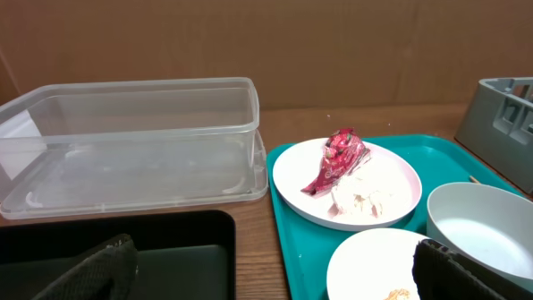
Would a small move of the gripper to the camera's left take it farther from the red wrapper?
Yes
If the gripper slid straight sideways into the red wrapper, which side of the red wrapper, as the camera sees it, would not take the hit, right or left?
Right
